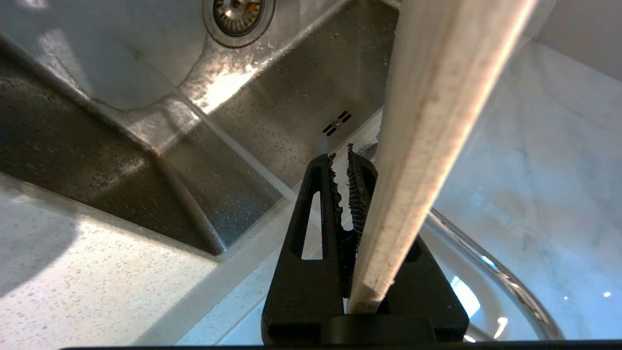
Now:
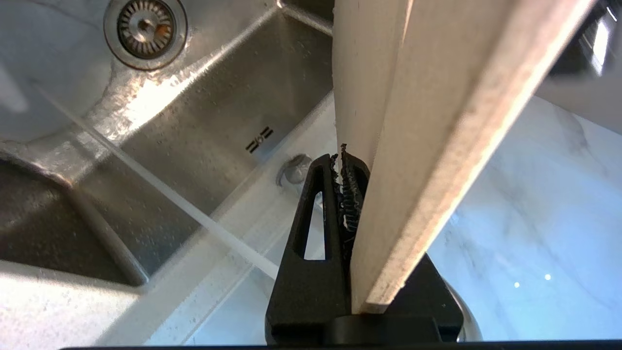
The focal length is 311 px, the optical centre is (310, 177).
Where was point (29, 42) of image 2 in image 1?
[142, 16]
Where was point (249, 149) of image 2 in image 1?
[326, 132]
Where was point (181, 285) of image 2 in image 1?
[252, 258]
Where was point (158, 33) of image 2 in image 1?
[247, 11]
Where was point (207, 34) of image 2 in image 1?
[291, 13]
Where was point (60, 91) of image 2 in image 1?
[159, 64]
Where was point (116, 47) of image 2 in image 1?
[210, 23]
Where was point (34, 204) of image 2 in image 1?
[130, 168]
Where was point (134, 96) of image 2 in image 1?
[220, 72]
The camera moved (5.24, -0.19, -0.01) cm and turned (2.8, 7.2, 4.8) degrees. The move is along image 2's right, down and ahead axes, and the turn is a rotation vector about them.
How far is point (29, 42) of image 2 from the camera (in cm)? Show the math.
In image 1: (142, 16)
Lens distortion: small
Without the rotation = (142, 16) rotated by (-2.8, -7.2, -4.8) degrees = (79, 39)
Disparity in x = 79 − 29 = 50 px
Pixels from centre = 79 − 310 = -231 px
Depth = (focal length × move right − pixels from centre × move ahead) / disparity = (311 × 5.24 − (-231) × (-0.01)) / 50 = (1629.64 − 2.31) / 50 = 1627.33 / 50 = 32.5 cm
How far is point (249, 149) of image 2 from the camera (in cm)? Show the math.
In image 1: (326, 132)
Lens distortion: small
Without the rotation = (326, 132) rotated by (-2.8, -7.2, -4.8) degrees = (284, 148)
Disparity in x = 284 − 249 = 35 px
Pixels from centre = 284 − 310 = -26 px
Depth = (focal length × move right − pixels from centre × move ahead) / disparity = (311 × 5.24 − (-26) × (-0.01)) / 35 = (1629.64 − 0.26) / 35 = 1629.38 / 35 = 46.6 cm
